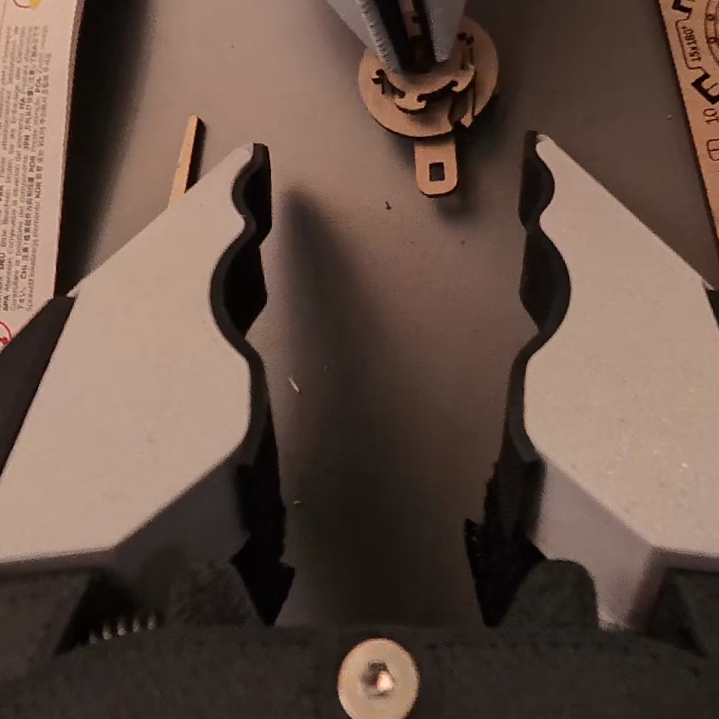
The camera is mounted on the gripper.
Determine whether the small round wooden assembly at column 428, row 92 or the point at column 168, row 286 is closer to the camera. Answer: the point at column 168, row 286
How far is the point at column 168, row 286 away from the small round wooden assembly at column 428, row 92? Roughly is fine. Answer: 71 mm
I need to know if the point at column 438, row 218 is closer than 330 mm to the camera. Answer: yep
ok so the point at column 296, row 692 and the point at column 190, row 173, which one is further away from the camera in this shot Answer: the point at column 190, row 173
Give me the depth of the point at column 198, row 507. Roughly is fine. Answer: 74 mm
what depth is the point at column 624, row 300 at
Roughly is fine. Answer: 89 mm
